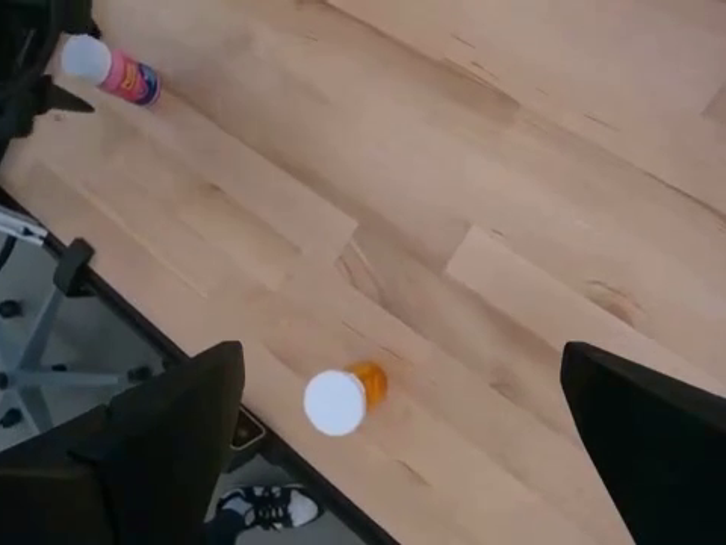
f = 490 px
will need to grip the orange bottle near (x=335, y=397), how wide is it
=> Somewhere near 4.2 cm.
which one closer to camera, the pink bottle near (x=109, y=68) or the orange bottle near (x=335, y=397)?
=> Going with the orange bottle.
